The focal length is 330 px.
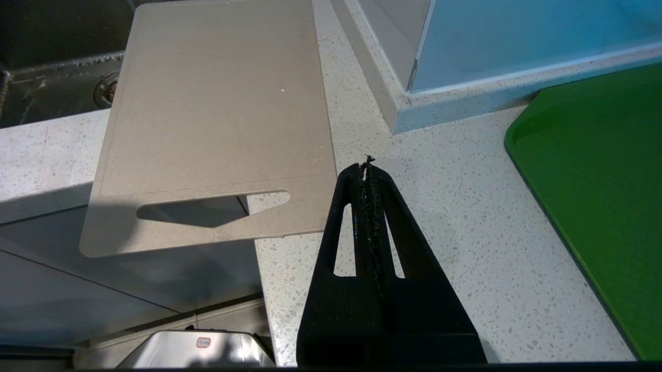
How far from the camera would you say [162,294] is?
2.716 ft

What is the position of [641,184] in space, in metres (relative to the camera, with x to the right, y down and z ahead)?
(0.334, -0.004, 0.356)

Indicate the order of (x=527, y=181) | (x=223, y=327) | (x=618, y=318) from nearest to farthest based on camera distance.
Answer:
(x=618, y=318) < (x=527, y=181) < (x=223, y=327)

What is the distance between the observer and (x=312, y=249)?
32.0cm

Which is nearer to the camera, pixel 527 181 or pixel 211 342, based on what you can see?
pixel 527 181

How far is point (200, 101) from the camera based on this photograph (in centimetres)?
40.0

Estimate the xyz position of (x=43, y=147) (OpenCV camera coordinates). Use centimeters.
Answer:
(-33.1, -4.6, 37.6)

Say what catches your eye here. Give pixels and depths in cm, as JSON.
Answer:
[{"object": "dark green mat", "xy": [600, 196], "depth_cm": 34.9}]

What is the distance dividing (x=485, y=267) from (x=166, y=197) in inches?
12.76

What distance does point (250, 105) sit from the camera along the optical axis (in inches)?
15.65

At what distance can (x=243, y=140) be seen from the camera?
374 mm

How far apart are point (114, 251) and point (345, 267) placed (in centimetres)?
22.2

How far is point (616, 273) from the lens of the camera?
0.309m

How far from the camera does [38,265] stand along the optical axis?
515mm

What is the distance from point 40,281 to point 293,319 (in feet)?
1.818

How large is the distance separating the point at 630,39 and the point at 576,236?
23.9 cm

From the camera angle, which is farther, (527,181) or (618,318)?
(527,181)

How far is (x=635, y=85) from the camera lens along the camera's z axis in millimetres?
385
